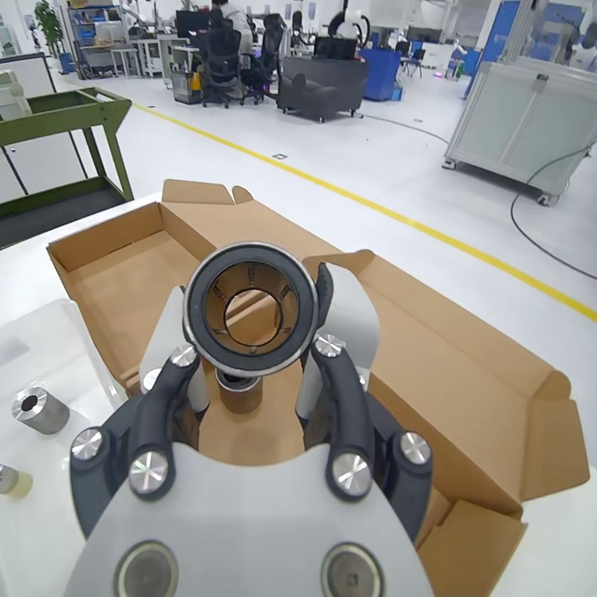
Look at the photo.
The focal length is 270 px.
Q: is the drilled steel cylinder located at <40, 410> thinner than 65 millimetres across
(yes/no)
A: yes
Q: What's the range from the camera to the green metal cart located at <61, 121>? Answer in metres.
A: Its depth is about 0.687 metres.
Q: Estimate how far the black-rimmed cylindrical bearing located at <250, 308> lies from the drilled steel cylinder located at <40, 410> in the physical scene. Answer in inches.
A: I get 10.2 inches.
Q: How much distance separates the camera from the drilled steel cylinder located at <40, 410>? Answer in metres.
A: The drilled steel cylinder located at <40, 410> sits about 0.281 metres away.
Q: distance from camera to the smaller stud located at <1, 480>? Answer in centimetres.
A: Roughly 24.0 centimetres.
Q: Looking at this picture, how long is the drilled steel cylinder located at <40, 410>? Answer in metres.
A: Roughly 0.063 metres at its longest.
